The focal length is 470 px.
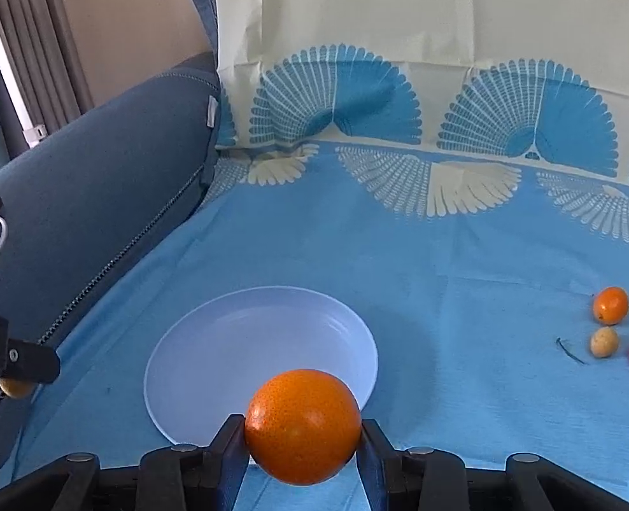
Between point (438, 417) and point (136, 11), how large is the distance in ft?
3.299

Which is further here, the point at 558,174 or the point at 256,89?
the point at 256,89

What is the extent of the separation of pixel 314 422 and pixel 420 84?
0.629m

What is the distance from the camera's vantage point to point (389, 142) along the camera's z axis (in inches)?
27.43

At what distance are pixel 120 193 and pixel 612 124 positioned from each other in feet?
2.226

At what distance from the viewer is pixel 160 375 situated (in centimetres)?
39.2

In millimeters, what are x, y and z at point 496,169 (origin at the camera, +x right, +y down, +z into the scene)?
(260, -129, 645)

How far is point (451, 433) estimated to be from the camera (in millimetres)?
335

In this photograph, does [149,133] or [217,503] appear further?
[149,133]

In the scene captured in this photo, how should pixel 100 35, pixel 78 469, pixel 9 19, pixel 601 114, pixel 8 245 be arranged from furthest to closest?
pixel 100 35
pixel 9 19
pixel 601 114
pixel 8 245
pixel 78 469

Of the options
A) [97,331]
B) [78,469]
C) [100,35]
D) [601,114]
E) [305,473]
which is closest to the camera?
[78,469]

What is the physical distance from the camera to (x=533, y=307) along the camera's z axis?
1.432 feet

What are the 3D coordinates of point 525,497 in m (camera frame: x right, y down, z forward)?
(0.038, 0.042, 0.071)

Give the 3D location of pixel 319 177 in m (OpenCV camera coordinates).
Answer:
(0.008, -0.109, 0.663)

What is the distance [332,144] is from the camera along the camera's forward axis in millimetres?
708

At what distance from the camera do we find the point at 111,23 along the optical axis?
3.084ft

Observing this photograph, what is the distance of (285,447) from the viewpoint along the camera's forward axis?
11.5cm

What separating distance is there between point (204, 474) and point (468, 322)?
38.3 cm

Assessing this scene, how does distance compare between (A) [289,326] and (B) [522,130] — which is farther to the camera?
(B) [522,130]

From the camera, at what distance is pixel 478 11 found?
23.02 inches

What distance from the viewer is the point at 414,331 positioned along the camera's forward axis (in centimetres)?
43.2

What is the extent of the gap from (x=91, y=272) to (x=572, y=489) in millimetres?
518

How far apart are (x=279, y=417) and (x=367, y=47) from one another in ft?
2.101
